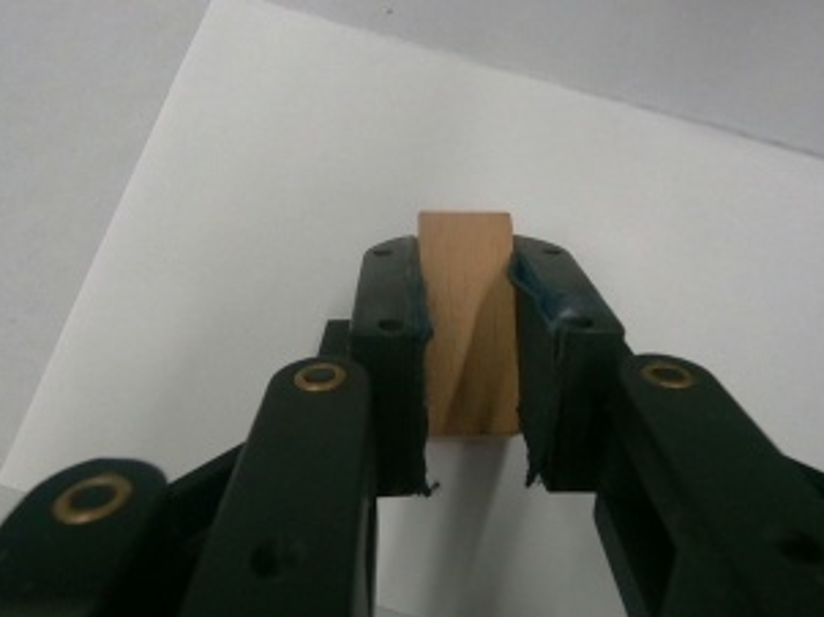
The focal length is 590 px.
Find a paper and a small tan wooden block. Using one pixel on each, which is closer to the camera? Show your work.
Paper: at (331, 129), depth ≈ 12.5 cm
Small tan wooden block: at (465, 238), depth ≈ 9.9 cm
Comparison: 9.9 < 12.5
Closer to the camera: small tan wooden block
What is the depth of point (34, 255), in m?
0.118
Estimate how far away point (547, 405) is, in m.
0.084
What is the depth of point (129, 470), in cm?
6.3
